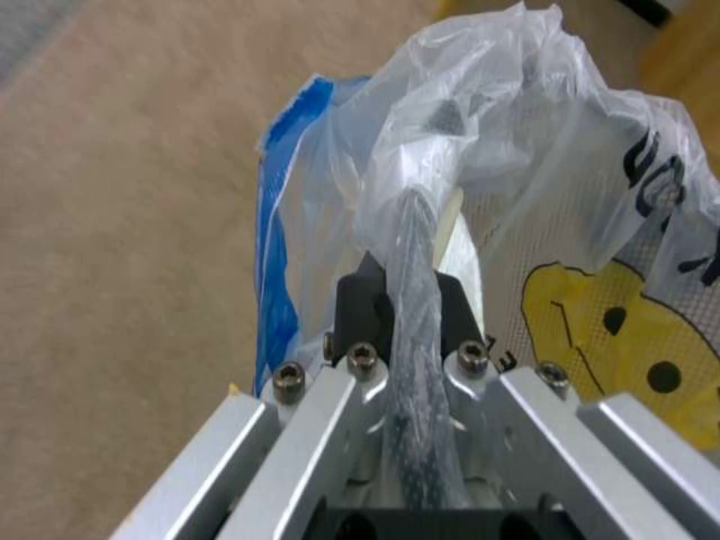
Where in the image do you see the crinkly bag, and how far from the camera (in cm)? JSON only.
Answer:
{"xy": [526, 142], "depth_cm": 16.3}

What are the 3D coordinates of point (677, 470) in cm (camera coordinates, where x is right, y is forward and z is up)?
(5.7, 6.6, -2.7)

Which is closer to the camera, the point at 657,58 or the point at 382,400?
the point at 382,400

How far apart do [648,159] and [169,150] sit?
1.806ft

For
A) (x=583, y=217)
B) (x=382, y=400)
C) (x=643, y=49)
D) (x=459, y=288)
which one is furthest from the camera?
(x=643, y=49)

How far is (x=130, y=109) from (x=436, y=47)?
0.547 meters

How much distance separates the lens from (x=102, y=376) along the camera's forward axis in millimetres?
412

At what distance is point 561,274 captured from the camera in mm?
206

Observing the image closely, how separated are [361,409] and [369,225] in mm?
60

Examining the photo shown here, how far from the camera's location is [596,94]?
0.158m

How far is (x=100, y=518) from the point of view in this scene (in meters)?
0.340

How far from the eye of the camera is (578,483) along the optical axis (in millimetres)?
65

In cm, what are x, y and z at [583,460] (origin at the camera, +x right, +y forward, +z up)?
(4.1, 6.7, -2.6)

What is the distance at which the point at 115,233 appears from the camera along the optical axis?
1.524 feet

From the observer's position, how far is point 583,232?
192 millimetres

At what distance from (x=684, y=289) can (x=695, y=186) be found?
0.130 ft

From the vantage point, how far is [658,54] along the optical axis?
111.6cm

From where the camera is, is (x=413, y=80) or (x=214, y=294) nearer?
(x=413, y=80)
